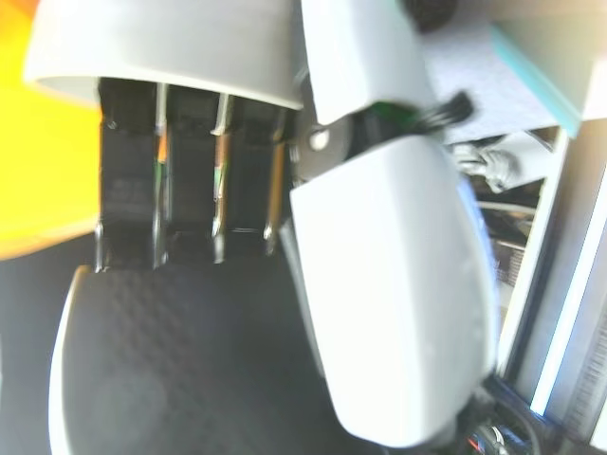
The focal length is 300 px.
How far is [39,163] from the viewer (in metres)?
0.17

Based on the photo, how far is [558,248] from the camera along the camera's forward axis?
0.39 m

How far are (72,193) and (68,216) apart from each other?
0.02m

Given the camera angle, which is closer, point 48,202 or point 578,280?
point 48,202

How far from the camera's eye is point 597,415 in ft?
1.05

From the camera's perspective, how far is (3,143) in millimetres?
148

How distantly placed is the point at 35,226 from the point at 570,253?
543mm

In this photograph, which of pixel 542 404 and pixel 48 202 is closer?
pixel 48 202

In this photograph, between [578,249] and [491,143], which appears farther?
[491,143]

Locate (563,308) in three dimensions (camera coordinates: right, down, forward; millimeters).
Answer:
(334, 83, 374)

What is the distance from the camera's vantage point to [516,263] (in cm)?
191.8

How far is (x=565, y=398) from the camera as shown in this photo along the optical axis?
354 mm

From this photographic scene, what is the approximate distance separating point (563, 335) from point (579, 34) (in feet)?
1.31

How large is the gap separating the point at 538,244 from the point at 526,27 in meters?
0.40

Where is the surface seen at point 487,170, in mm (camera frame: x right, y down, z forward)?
(624, -252, 1010)

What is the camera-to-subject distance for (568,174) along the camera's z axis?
0.39 metres

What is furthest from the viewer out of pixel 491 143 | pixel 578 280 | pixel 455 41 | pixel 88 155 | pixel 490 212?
pixel 490 212

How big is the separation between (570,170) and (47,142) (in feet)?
1.84

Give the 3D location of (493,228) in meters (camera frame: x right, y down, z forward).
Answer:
(1.208, -0.098, 1.902)

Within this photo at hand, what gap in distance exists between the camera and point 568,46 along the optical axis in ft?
0.35

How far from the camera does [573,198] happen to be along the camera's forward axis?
382mm

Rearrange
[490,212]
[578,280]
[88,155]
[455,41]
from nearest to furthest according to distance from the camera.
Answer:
[455,41] → [88,155] → [578,280] → [490,212]

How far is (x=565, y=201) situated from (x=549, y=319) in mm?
161
